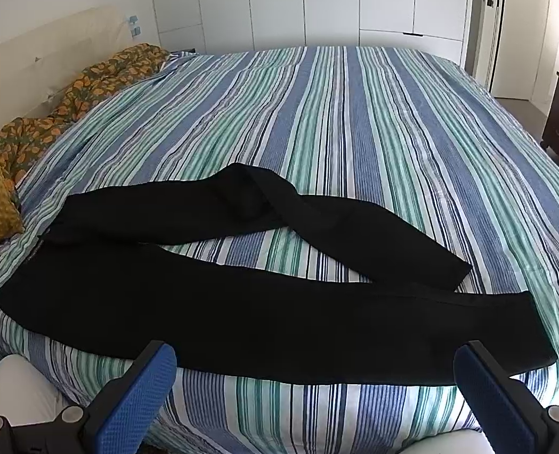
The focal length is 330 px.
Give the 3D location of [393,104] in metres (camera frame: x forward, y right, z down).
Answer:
(0.908, 0.336, -0.379)

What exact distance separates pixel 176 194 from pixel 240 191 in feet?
0.50

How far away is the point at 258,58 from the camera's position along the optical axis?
1.52 metres

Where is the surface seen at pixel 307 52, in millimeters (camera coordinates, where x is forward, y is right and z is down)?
(1500, 120, -890)

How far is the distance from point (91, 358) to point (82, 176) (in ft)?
1.99

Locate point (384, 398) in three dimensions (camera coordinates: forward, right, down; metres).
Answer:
(0.309, 0.112, 0.187)

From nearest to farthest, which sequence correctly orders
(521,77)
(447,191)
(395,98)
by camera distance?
(447,191) → (395,98) → (521,77)

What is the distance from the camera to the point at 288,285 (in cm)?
44.4

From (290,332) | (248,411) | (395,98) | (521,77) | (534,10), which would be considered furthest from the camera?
(521,77)

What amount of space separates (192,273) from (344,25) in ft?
7.38

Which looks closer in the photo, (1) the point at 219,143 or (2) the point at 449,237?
(2) the point at 449,237

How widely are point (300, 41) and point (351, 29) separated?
39.1 cm

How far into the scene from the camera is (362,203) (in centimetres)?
57.0

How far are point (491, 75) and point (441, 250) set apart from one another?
8.591ft

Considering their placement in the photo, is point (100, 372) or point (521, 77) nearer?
point (100, 372)

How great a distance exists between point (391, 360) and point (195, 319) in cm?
25.1

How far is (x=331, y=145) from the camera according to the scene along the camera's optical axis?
0.74 m

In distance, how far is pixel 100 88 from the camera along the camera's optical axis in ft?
3.79

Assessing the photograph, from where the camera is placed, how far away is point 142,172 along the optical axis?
758 mm

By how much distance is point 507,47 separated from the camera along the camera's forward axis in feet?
6.43

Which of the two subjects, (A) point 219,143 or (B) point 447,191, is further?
(A) point 219,143

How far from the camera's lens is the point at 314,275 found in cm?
46.7

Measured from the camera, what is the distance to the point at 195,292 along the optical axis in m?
0.45
